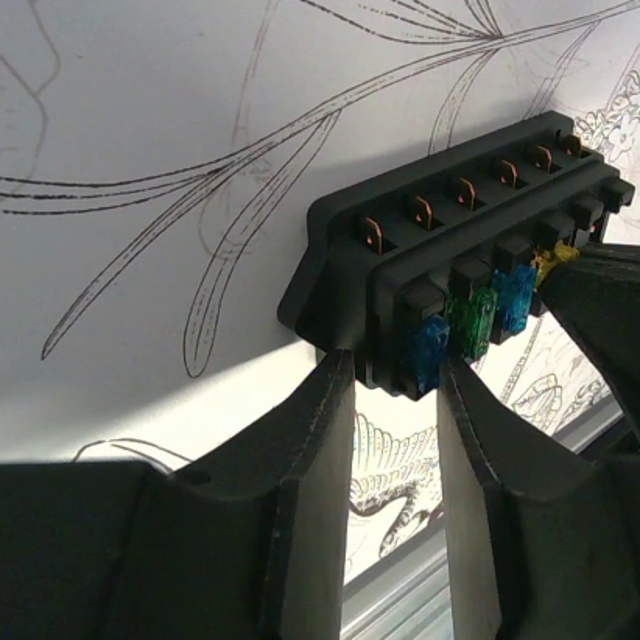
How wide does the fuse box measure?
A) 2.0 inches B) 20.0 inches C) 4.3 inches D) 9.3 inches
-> A
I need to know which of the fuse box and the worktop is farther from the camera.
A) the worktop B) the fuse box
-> B
